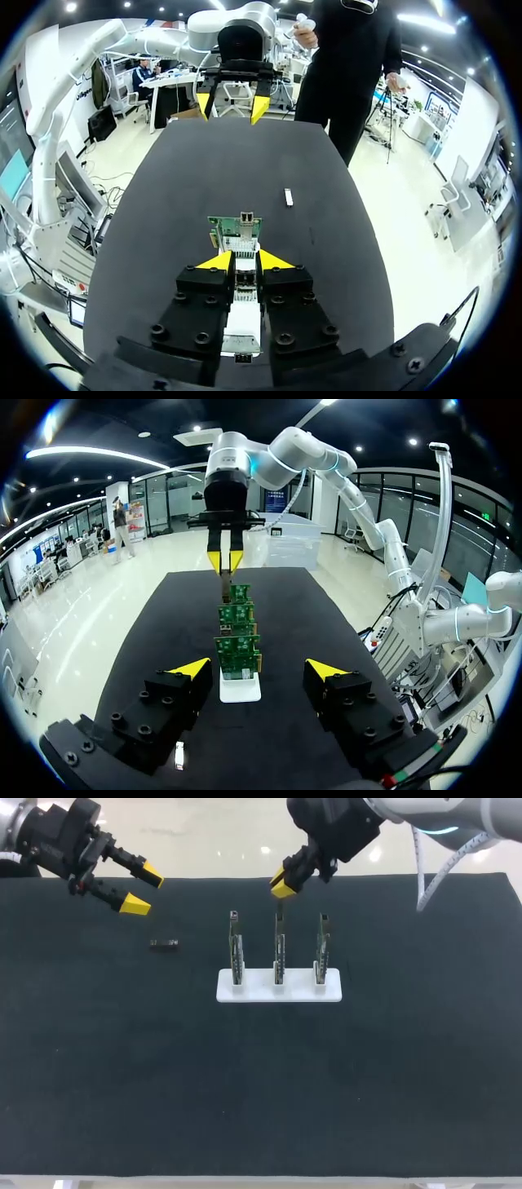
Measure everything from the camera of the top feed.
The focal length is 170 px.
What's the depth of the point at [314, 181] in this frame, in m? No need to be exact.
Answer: 0.45 m
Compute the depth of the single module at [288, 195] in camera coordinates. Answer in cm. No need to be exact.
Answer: 41 cm
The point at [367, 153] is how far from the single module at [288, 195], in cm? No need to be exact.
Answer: 224 cm
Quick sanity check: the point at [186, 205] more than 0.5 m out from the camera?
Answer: no
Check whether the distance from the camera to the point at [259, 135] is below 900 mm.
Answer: yes
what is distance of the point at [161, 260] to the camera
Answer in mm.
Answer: 294 mm
